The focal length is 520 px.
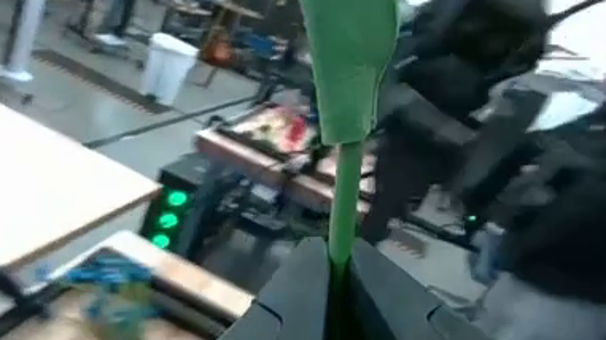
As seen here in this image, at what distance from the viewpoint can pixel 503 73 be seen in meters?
0.300

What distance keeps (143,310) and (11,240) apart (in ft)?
0.834

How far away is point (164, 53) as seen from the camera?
4.841m

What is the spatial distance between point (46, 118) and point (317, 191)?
2524 millimetres

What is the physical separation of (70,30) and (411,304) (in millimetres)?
6463

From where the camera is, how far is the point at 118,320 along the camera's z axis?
71.1 cm

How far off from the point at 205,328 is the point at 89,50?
17.876 feet

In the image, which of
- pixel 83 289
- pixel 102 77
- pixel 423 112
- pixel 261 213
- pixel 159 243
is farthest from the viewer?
pixel 102 77

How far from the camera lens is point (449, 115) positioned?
0.299 m

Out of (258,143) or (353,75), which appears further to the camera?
(258,143)

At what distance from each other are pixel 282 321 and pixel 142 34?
20.071 ft

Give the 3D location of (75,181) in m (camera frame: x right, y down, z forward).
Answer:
(-0.481, 0.025, 1.071)

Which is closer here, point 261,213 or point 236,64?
point 261,213

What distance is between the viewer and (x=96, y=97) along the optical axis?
4278mm

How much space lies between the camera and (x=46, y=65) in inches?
176.06

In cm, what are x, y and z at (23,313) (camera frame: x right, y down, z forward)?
(-36.6, 18.8, 65.6)

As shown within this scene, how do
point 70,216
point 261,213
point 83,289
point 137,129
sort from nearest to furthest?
point 83,289, point 70,216, point 261,213, point 137,129

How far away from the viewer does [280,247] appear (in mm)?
2779

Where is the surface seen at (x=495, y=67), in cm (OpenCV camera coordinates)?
(11.1, -5.9, 30.0)

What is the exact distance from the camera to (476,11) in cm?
28.9

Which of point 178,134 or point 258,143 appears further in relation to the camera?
point 178,134

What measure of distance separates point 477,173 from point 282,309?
219 mm

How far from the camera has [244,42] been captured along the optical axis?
567.7cm
